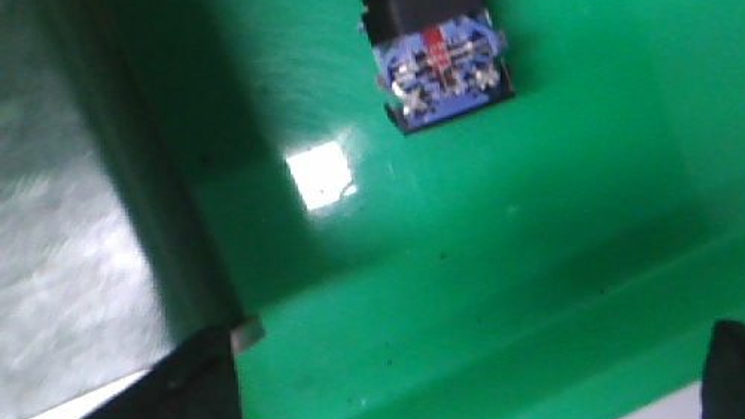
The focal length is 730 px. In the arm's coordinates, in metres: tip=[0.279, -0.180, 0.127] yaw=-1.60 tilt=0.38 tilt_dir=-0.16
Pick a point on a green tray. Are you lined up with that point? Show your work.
Green tray: pixel (723, 145)
Where the gripper would land: (468, 289)
Gap right in the picture ≈ 0.084 m
Gap up in the picture ≈ 0.044 m
Picture right, in the arm's axes = (cos(yaw), sin(yaw)) = (cos(-1.60), sin(-1.60)) = (-0.029, -1.000)
Picture up, in the arm's axes = (-sin(yaw), cos(yaw)) = (1.000, -0.029)
Move = gap right · picture right + gap up · picture up = 0.084 · (-0.029, -1.000) + 0.044 · (1.000, -0.029) = (0.042, -0.085) m
Target = tip + move = (0.279, -0.180) + (0.042, -0.085) = (0.321, -0.265) m
Distance to move = √(0.042² + (-0.085)²) = 0.095 m
Lined up (within 0.02 m)? 0.095 ≥ 0.02, so no
